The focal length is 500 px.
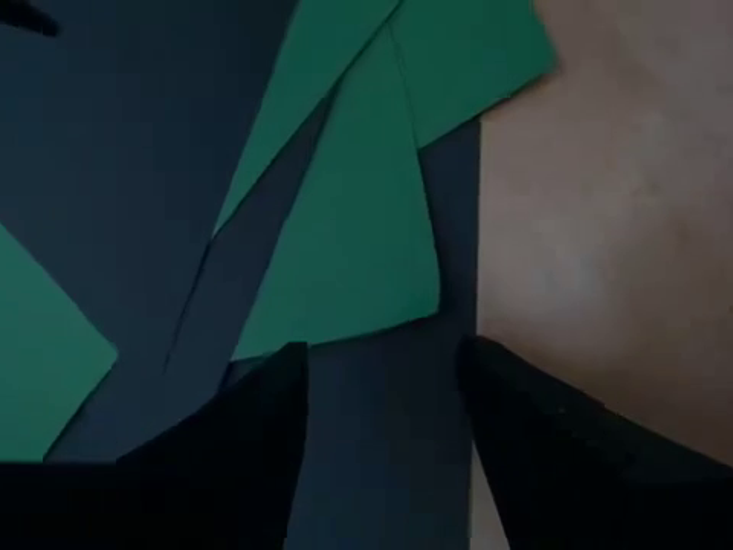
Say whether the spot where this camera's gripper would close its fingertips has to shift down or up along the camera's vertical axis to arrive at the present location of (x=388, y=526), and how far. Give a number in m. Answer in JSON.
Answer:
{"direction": "down", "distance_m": 0.043}

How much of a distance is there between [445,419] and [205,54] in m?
0.130

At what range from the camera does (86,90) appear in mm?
187

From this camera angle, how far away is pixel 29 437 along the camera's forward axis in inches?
8.09

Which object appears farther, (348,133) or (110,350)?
(110,350)

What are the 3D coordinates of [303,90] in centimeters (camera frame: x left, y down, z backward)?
(1.7, -5.0, -13.4)

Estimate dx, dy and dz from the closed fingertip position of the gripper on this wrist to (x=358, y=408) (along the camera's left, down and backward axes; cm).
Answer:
(0.6, 1.5, -1.8)

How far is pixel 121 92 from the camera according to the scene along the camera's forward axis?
0.176 m

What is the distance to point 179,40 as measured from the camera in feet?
0.526

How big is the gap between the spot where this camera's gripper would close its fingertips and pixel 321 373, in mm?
29

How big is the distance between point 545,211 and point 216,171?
0.320 ft

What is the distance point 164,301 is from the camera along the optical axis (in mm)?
164

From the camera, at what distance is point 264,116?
142 mm

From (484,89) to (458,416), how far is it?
0.073 metres

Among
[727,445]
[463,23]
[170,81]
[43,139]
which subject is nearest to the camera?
[727,445]

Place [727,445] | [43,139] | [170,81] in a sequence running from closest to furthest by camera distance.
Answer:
[727,445], [170,81], [43,139]

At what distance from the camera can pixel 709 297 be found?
0.298 ft

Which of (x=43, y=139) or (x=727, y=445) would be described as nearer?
(x=727, y=445)

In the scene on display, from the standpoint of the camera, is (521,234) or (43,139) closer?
(521,234)

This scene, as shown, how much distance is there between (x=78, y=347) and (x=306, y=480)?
11.4cm

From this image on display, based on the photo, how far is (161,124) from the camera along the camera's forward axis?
0.165 meters

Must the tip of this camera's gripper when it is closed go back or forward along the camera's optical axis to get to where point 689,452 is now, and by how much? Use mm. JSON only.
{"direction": "back", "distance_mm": 47}

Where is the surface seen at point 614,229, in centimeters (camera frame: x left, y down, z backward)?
(-4.8, -0.9, -9.8)

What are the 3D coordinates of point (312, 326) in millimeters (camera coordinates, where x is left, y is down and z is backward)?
(15, 14, -134)

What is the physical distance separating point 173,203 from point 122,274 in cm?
3.6

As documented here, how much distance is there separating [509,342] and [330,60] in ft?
0.276

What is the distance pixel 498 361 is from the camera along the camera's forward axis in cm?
9.3
